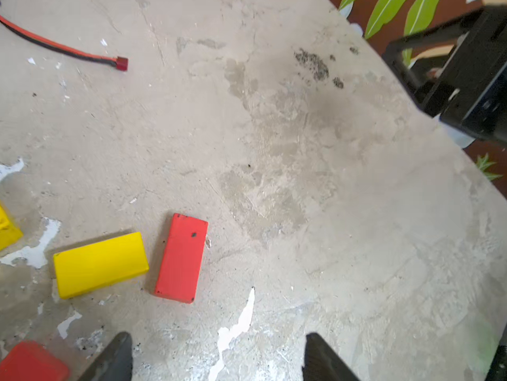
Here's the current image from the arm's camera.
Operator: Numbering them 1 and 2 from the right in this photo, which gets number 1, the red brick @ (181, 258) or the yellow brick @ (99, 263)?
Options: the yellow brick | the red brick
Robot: the red brick
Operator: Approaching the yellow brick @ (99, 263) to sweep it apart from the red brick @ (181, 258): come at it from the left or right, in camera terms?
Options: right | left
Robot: right
